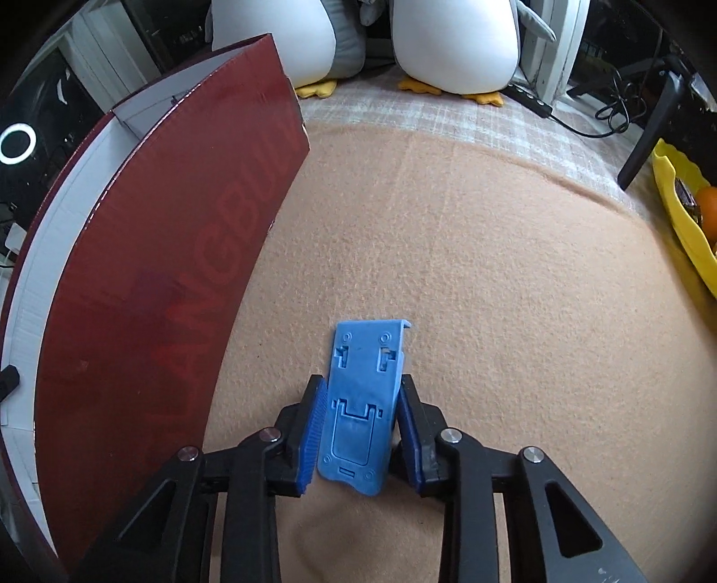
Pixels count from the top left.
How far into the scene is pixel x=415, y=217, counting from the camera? 15.4 centimeters.
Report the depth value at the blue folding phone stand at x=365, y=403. 11.4 centimeters.
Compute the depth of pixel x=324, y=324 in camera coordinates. 14.0 centimeters.
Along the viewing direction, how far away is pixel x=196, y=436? 12.1 centimeters.
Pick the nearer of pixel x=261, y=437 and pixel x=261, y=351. Pixel x=261, y=437.
